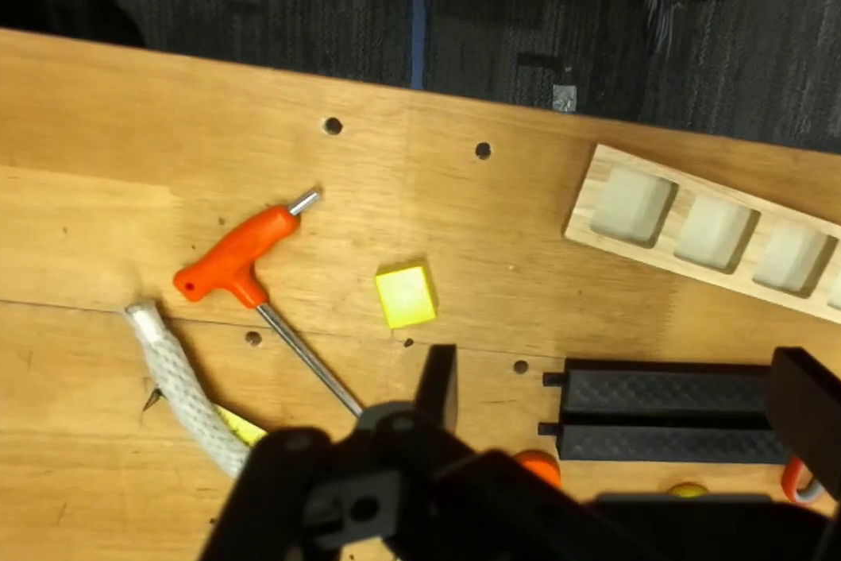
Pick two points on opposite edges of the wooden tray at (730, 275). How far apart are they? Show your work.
Actual size ≈ 5.4 cm
Opposite edges: (735, 291), (766, 200)
Apparent size = √((766 − 735)² + (291 − 200)²) = 96 px
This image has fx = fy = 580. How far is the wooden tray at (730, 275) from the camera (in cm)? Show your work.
Depth = focal length × actual size / apparent size = 580 × 5.4 / 96 = 32.6 cm
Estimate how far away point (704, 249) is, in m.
0.339
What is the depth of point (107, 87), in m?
0.295
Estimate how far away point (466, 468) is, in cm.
9.4
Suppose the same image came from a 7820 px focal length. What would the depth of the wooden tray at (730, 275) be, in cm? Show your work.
Depth = focal length × actual size / apparent size = 7820 × 5.4 / 96 = 439.9 cm
